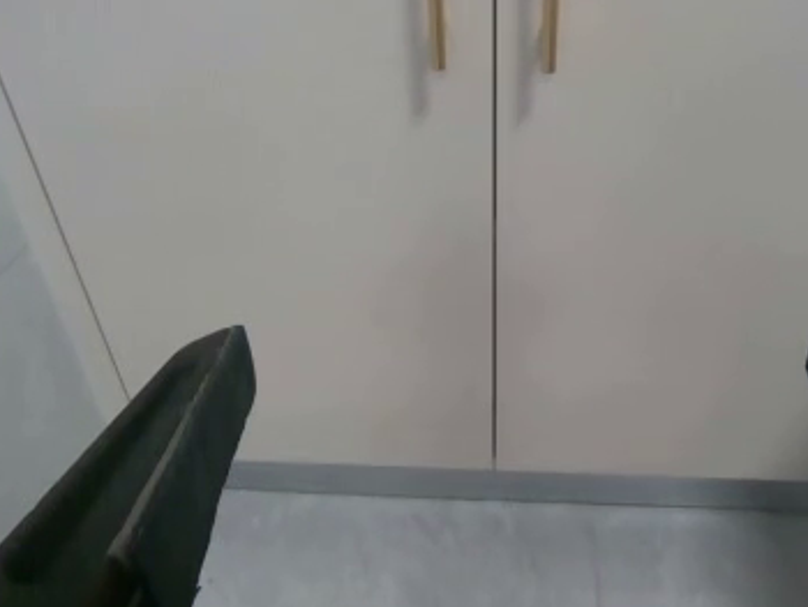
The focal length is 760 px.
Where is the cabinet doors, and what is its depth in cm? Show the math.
Pixel: (483, 190)
Endpoints: (58, 213), (490, 213)
Size in pixels = 490 − 58 = 432 px
Physical size ≈ 39.0 cm
Depth = focal length × physical size / size in pixels = 760 × 39.0 / 432 = 68.6 cm
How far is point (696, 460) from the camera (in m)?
0.86
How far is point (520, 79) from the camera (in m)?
0.59
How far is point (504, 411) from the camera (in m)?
0.83
